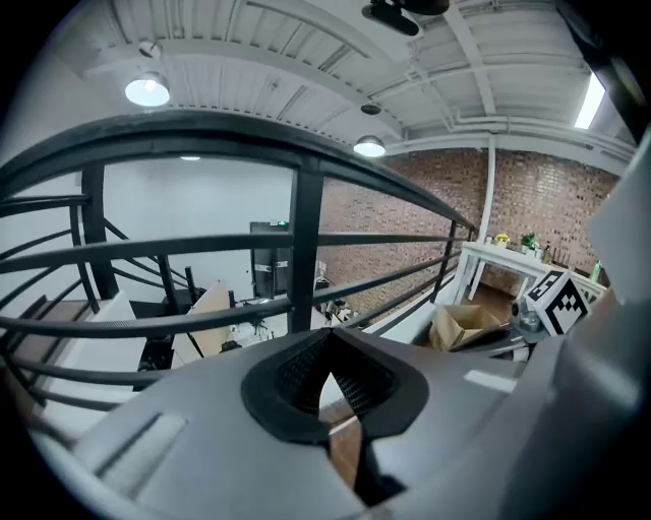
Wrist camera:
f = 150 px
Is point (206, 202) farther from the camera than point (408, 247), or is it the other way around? point (206, 202)
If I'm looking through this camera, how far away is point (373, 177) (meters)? 0.39 m
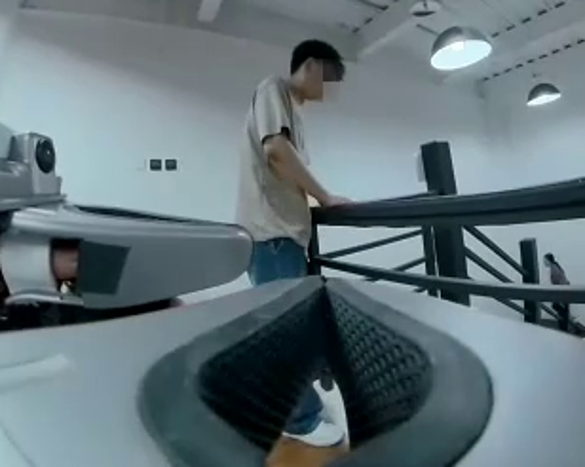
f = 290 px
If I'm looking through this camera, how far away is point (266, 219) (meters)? 1.12 m
